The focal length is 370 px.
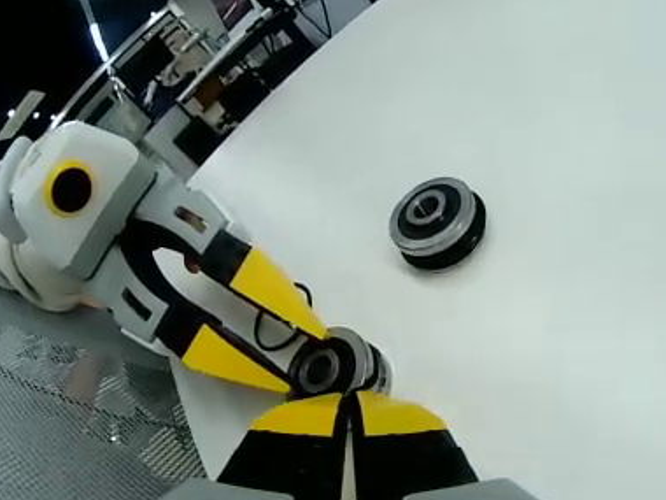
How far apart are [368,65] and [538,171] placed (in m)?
0.294

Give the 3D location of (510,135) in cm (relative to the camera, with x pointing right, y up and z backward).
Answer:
(9.6, 6.0, -17.7)

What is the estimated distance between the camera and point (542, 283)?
0.400 ft

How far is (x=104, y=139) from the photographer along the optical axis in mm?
145

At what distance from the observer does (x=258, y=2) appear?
24.44 inches

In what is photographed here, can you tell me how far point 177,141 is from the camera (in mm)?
3630

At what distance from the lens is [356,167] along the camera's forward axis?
10.12 inches

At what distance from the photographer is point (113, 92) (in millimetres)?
4634

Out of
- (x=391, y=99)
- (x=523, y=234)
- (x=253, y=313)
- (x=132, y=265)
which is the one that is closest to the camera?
(x=523, y=234)

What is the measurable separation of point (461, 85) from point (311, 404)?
0.236 metres

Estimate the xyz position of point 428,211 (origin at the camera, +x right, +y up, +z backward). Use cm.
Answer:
(4.2, 1.7, -16.0)

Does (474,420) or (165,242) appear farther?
(165,242)

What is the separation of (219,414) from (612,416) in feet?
0.611

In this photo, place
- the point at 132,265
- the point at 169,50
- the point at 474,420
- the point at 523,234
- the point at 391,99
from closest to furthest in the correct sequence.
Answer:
the point at 474,420, the point at 523,234, the point at 132,265, the point at 391,99, the point at 169,50

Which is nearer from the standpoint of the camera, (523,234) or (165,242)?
(523,234)

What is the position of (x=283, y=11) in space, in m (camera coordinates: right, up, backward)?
(-0.109, 0.508, -0.672)

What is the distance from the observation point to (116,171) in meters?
0.148

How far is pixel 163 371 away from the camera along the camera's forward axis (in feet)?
0.911

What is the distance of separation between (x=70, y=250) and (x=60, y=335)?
153 millimetres

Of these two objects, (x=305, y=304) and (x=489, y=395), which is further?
(x=305, y=304)

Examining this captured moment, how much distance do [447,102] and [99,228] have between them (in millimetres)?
229

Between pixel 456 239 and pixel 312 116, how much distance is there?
287 mm

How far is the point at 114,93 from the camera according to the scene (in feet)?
15.245
